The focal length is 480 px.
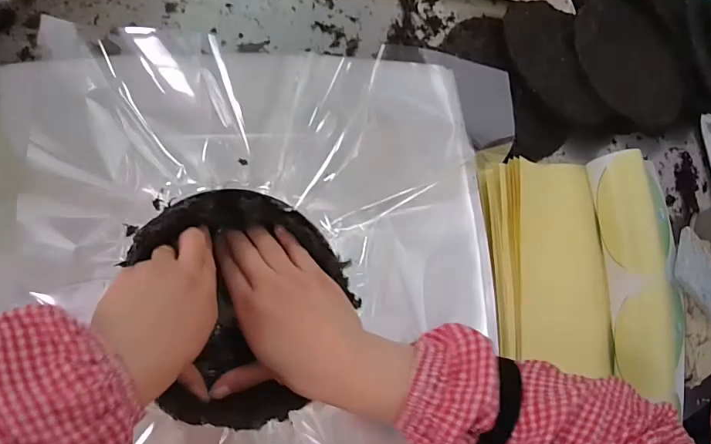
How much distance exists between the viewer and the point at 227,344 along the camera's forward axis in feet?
1.186

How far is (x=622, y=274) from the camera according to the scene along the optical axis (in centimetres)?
55.7

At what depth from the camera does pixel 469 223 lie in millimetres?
491

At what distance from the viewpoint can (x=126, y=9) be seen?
1.442ft

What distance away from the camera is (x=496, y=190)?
504mm

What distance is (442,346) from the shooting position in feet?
1.012

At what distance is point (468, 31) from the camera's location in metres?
0.572

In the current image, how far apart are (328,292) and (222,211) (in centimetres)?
10.0

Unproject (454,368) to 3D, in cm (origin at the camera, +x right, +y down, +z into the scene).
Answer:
(6.4, 9.0, 28.2)

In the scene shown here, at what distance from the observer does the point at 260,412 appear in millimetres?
313

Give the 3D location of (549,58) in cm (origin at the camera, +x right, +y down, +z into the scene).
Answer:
(26.9, -21.0, 57.5)

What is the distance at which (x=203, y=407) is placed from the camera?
30.8 cm

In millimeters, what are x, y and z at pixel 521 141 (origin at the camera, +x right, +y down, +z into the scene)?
(205, -93, 551)
